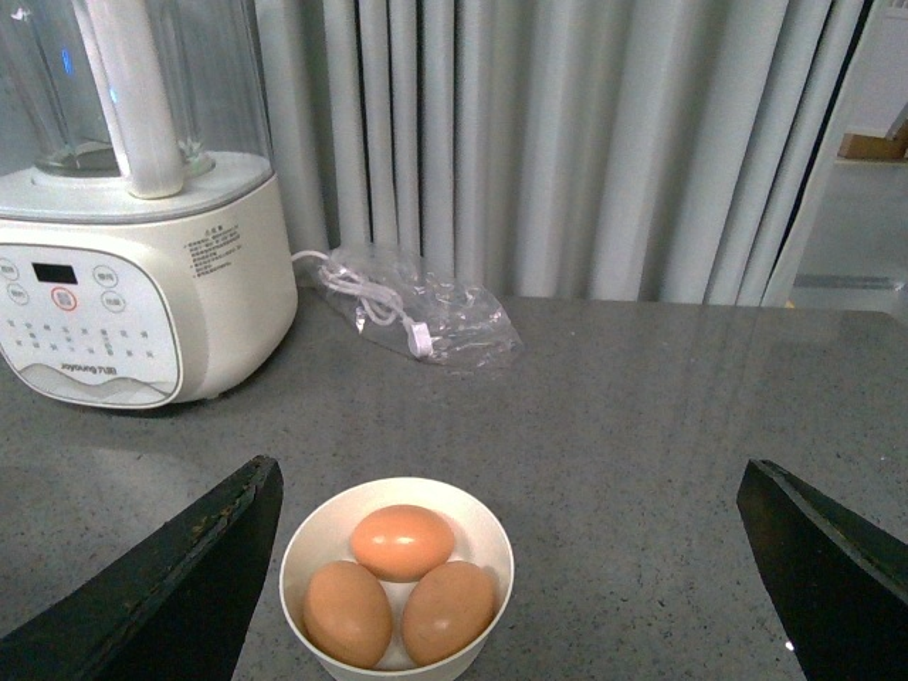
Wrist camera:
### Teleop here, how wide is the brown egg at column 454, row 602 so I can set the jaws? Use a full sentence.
The span of the brown egg at column 454, row 602 from edge to edge is 53 millimetres.

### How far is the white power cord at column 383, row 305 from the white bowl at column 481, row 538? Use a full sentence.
The estimated distance from the white bowl at column 481, row 538 to the white power cord at column 383, row 305 is 322 millimetres.

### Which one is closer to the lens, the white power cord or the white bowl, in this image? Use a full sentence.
Looking at the white power cord and the white bowl, what sits nearer the lens is the white bowl.

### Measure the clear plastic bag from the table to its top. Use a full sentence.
As it sits, the clear plastic bag is 56 millimetres tall.

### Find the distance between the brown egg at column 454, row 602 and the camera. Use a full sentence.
The brown egg at column 454, row 602 sits 273 millimetres from the camera.

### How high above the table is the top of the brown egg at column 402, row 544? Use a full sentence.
Measured up from the table, the highest point of the brown egg at column 402, row 544 is at 44 millimetres.

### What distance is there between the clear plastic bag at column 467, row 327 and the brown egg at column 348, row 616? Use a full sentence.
The straight-line distance between the clear plastic bag at column 467, row 327 and the brown egg at column 348, row 616 is 319 millimetres.

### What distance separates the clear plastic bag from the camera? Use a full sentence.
Seen from the camera, the clear plastic bag lies at a depth of 542 millimetres.

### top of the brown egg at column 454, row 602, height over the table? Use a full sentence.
Measured up from the table, the highest point of the brown egg at column 454, row 602 is at 42 millimetres.

